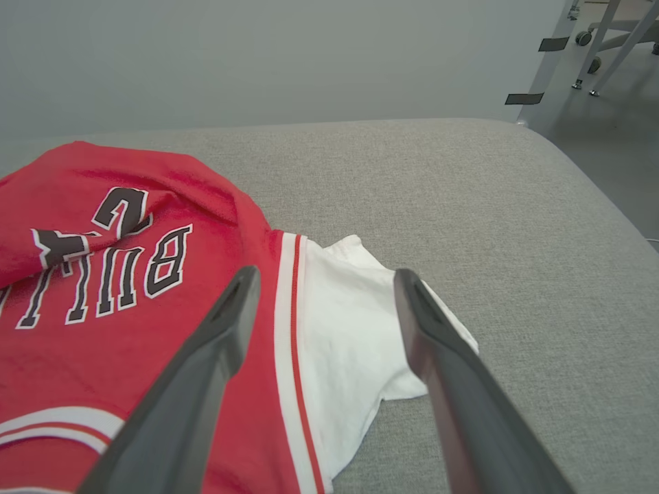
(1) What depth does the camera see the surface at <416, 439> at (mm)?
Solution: About 182 mm.
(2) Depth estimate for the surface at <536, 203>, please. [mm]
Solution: About 310 mm.
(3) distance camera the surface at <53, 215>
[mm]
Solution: About 256 mm.
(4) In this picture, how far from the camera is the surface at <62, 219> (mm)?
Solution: About 253 mm.
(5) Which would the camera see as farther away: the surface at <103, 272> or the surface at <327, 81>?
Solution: The surface at <327, 81>.
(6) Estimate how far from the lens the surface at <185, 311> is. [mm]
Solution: About 217 mm.
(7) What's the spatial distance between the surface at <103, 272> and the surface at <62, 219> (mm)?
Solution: About 66 mm.
